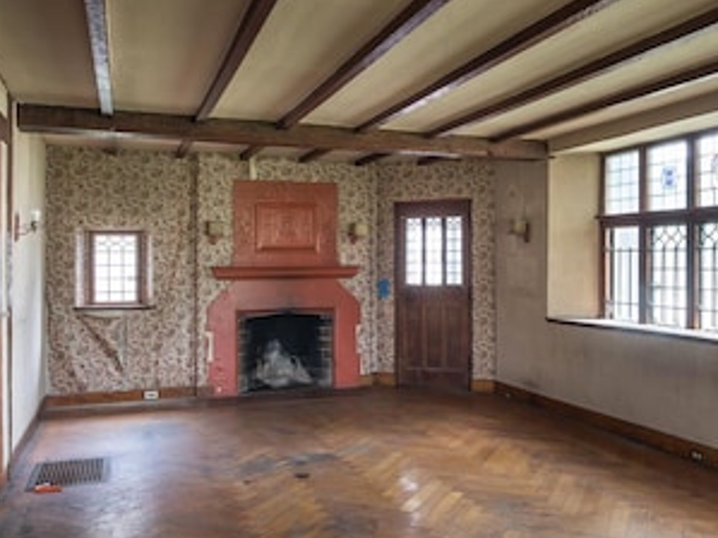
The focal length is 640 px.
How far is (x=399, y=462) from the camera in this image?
461 centimetres

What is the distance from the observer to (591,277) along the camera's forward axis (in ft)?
20.1

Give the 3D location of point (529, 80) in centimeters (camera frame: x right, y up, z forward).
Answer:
(113, 124, 413)

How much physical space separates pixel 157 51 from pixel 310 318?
4.24 metres

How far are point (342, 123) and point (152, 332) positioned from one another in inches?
122

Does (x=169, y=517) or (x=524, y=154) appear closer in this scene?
(x=169, y=517)

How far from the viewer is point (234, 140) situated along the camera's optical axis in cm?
537

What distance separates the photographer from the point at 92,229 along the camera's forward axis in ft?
21.7

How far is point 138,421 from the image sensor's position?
5.96 m

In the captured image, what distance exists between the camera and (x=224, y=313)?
6939 millimetres

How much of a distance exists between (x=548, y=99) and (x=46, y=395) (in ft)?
17.8

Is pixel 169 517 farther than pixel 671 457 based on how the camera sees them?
No

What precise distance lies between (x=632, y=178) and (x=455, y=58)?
278cm

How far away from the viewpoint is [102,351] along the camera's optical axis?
6628mm

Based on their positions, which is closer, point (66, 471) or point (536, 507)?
point (536, 507)

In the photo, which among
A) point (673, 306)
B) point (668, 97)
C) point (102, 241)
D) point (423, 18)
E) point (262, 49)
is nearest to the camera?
point (423, 18)

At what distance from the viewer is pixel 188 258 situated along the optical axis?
6.91 meters

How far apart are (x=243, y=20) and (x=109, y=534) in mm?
2757

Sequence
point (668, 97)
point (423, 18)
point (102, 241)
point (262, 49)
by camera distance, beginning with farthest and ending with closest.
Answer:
point (102, 241) → point (668, 97) → point (262, 49) → point (423, 18)

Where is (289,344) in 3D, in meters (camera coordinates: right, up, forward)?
(-0.79, -0.88, 7.48)

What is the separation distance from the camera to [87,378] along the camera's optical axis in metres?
6.60

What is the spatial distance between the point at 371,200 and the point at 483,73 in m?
3.70

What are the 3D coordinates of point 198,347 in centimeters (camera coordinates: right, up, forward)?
(-170, -84, 692)
